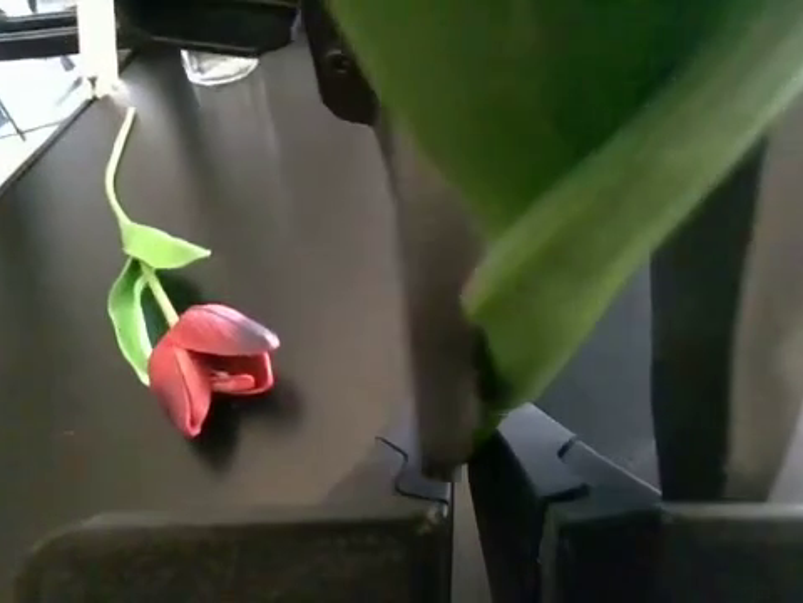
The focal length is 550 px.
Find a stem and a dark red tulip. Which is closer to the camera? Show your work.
Stem: pixel (149, 275), depth: about 25.8 cm
Dark red tulip: pixel (209, 359), depth: about 21.0 cm
Depths: 21.0 < 25.8
Closer to the camera: dark red tulip
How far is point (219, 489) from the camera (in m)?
0.196
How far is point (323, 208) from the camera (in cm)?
31.2
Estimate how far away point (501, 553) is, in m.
0.079
